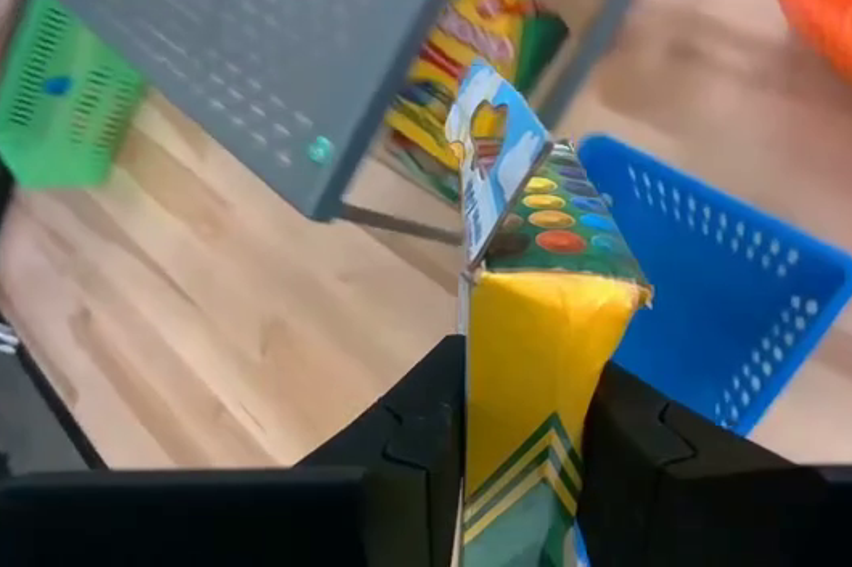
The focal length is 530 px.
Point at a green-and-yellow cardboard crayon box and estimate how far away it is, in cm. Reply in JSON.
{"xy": [539, 350], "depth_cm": 7.1}
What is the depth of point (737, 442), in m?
0.064
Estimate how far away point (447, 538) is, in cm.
7.7
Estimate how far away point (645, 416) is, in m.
0.071
